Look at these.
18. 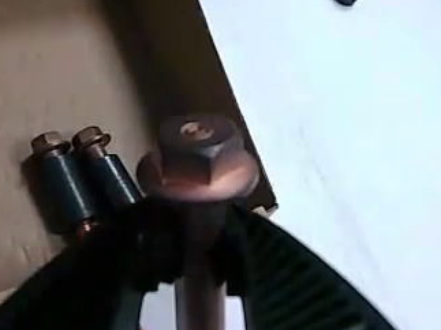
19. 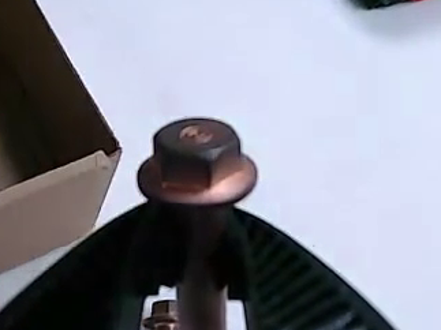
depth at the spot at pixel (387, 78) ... 39.6 centimetres.
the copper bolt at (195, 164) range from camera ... 10.4 centimetres.
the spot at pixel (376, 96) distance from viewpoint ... 38.5 centimetres.
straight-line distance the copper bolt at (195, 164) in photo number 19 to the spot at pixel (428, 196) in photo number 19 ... 27.5 centimetres.
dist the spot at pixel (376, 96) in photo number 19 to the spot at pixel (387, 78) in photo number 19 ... 2.0 centimetres.
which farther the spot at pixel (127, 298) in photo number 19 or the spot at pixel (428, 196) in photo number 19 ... The spot at pixel (428, 196) in photo number 19.
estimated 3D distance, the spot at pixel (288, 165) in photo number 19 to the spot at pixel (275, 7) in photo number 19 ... 12.7 centimetres.
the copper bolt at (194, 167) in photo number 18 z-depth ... 10.6 centimetres.
